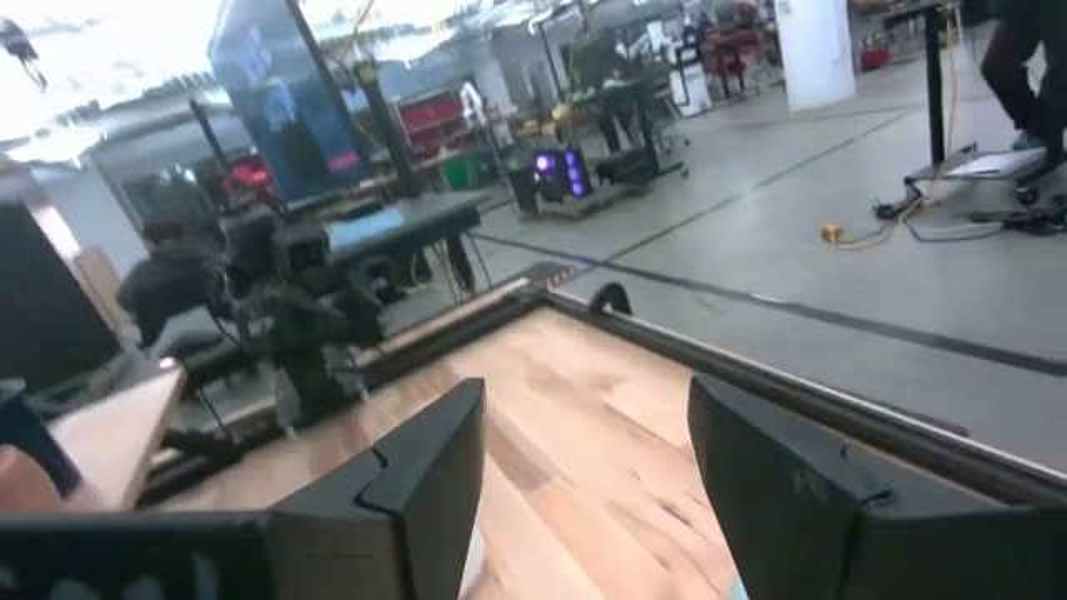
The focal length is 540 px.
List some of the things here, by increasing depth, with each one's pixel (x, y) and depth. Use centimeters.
large dark monitor: [272, 70], 109.5 cm
yellow cable: [832, 234], 297.9 cm
large dark monitor: [55, 335], 373.6 cm
white pillar: [92, 212], 441.7 cm
white pillar: [814, 34], 508.1 cm
computer with purple lights: [559, 175], 518.1 cm
green bin: [457, 170], 567.2 cm

